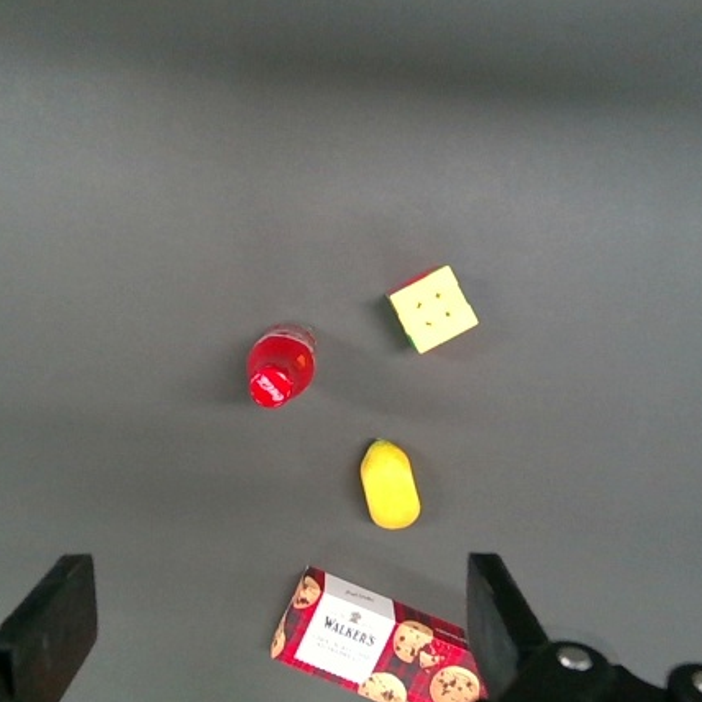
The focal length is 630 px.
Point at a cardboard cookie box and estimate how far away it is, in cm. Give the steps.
Pixel: (348, 635)
Edge pixels: (367, 696), (404, 605)
Span in pixels = sqrt((404 - 367)^2 + (696 - 605)^2) = 98 px
Physical span ≈ 9.0 cm
Distance from the camera = focal length * physical span / span in pixels = 630 * 9.0 / 98 = 57.9 cm
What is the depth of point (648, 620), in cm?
62.5
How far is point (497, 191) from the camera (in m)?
0.57
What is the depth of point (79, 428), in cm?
61.3
